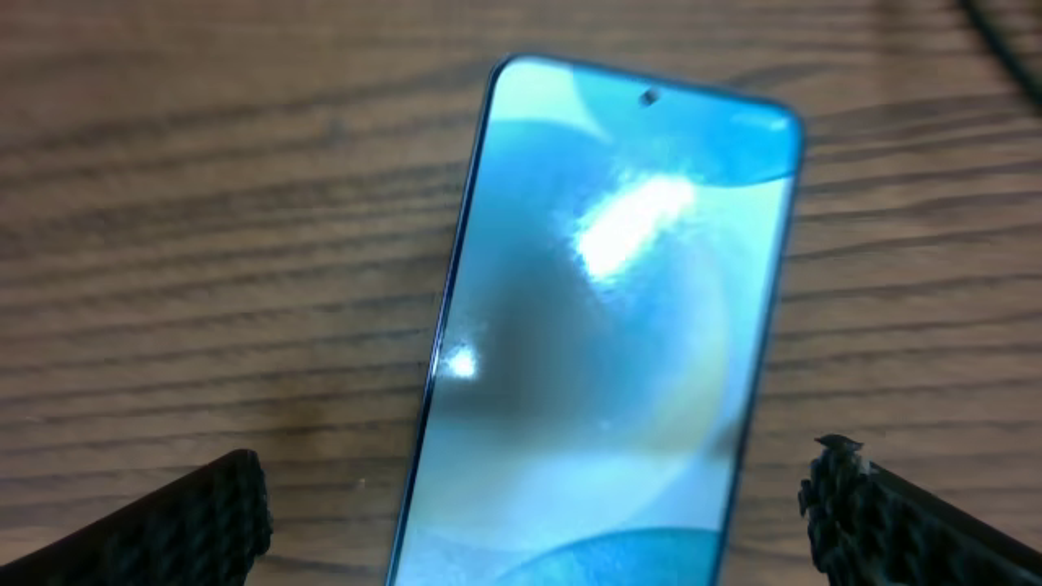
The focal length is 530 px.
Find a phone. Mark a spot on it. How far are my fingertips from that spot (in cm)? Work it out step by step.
Where the fingertips would meet: pixel (517, 481), depth: about 9.5 cm
Phone: pixel (627, 201), depth: about 12.2 cm
Forward = object depth - fingertip depth = 12.2 - 9.5 = 2.7 cm
Right of the fingertips: about 2.5 cm
Down from the fingertips: about -5.5 cm
Distance = sqrt(forward^2 + right^2 + down^2) = sqrt(2.7^2 + 2.5^2 + (-5.5)^2) = 6.6 cm
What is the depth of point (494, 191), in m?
0.122
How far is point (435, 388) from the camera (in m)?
0.123
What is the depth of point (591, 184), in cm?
12.2
